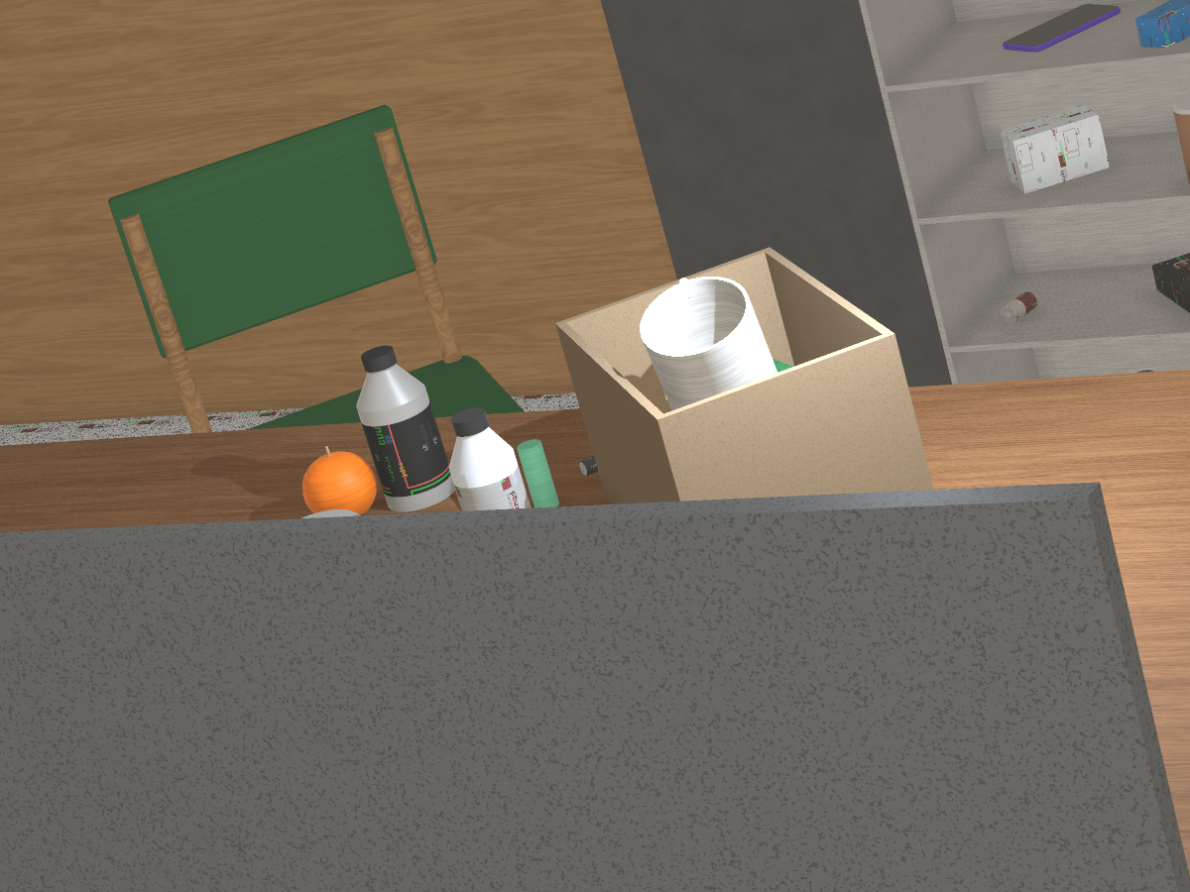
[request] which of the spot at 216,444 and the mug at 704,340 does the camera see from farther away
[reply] The spot at 216,444.
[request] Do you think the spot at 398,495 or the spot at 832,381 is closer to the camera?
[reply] The spot at 832,381.
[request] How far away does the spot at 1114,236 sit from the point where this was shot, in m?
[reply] 4.37m.
